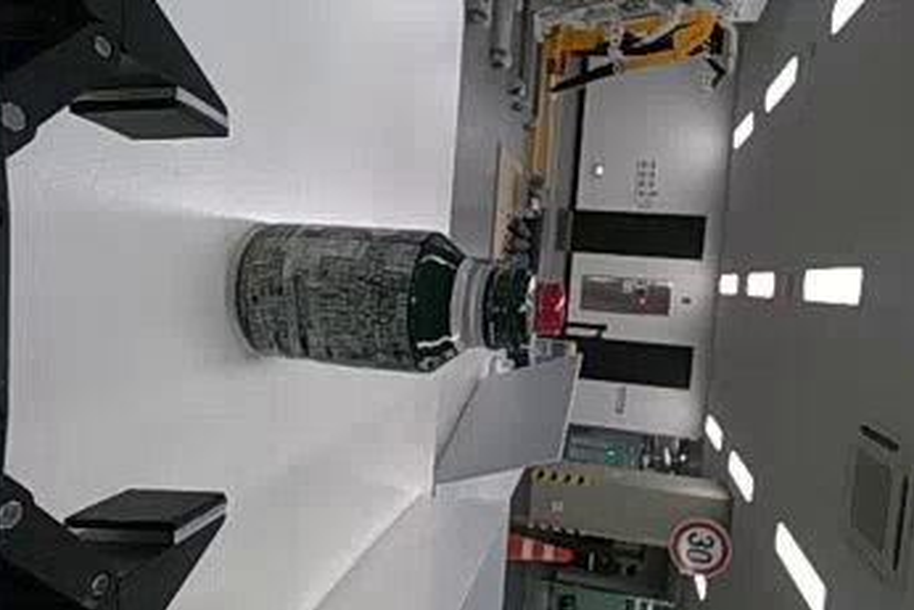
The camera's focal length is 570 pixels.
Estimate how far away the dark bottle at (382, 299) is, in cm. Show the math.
True size ≈ 13.4 cm
Opposite edges: (235, 291), (530, 307)
Size in pixels = √((530 − 235)² + (307 − 291)²) = 295 px
Depth = focal length × true size / size in pixels = 570 × 13.4 / 295 = 25.9 cm
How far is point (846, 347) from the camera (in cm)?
441.8
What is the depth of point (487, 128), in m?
4.211
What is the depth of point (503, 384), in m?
1.235
